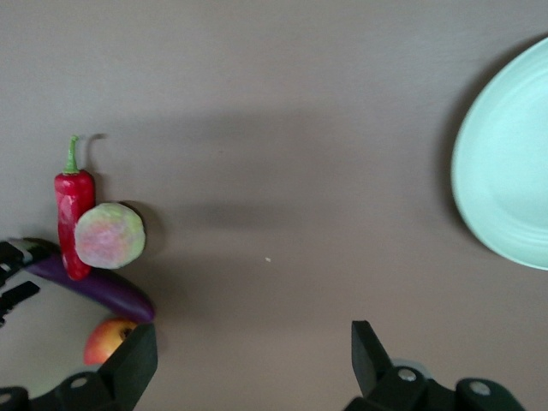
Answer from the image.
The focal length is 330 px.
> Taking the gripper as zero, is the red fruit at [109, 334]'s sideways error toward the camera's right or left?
left
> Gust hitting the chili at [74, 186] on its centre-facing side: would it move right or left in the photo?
left
